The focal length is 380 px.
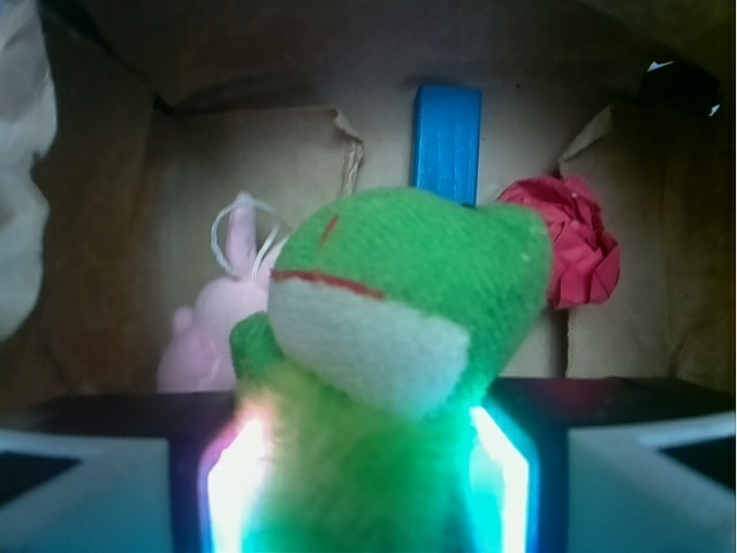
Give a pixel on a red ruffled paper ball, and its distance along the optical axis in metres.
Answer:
[575,248], 0.145 metres

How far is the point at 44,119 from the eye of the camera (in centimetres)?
8.7

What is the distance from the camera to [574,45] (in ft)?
0.55

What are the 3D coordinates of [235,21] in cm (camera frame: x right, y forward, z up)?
(-4.7, 15.0, 10.7)

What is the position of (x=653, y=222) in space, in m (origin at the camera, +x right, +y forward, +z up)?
(0.151, 0.178, 0.029)

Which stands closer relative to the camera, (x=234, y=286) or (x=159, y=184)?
(x=234, y=286)

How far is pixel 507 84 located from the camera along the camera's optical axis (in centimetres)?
19.3

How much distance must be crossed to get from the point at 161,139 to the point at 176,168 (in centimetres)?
1.6

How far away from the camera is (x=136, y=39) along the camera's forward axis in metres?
0.14

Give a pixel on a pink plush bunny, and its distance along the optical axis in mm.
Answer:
(213, 322), 155 mm

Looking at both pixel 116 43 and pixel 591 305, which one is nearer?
pixel 116 43

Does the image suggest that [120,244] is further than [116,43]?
Yes

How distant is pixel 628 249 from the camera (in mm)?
180

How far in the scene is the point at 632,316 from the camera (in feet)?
0.58

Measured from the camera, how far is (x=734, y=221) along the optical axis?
147mm

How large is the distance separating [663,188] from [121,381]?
0.28 m

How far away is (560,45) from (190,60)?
17.2 cm

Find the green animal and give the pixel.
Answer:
[402,300]

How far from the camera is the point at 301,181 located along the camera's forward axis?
198 millimetres

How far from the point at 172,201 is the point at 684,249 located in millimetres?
258

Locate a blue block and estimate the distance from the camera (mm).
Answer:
(447, 139), 178 mm
